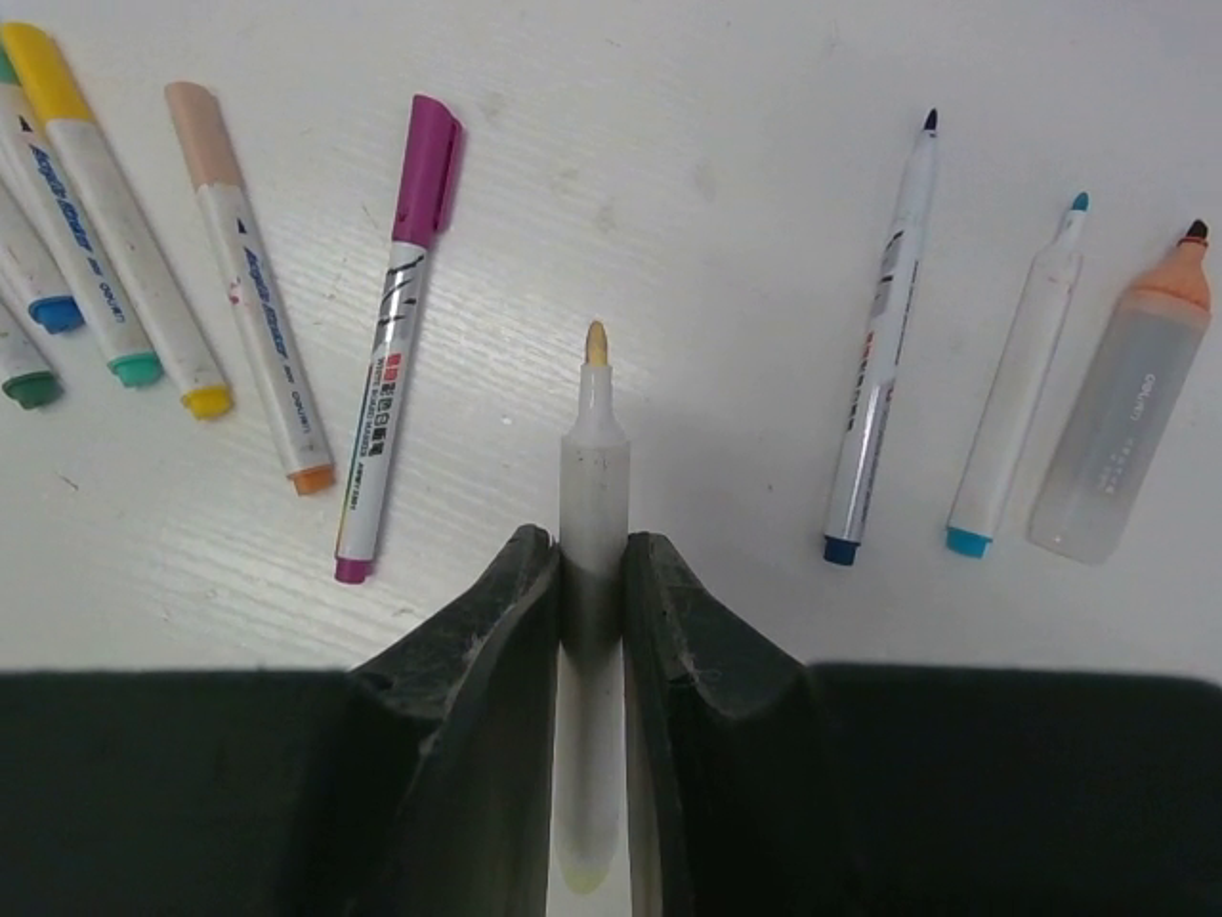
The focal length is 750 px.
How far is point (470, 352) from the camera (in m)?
0.22
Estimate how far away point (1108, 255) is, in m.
0.22
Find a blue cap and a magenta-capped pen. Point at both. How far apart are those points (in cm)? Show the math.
Blue cap: at (965, 543), depth ~ 21.9 cm
Magenta-capped pen: at (434, 132), depth ~ 21.1 cm
Offset in the image plane ~ 19.3 cm
Depth offset = 21.9 - 21.1 = 0.8 cm
Straight-line distance = sqrt(offset in the image plane**2 + depth offset**2) = sqrt(19.3**2 + 0.8**2) = 19.3 cm
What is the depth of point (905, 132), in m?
0.22
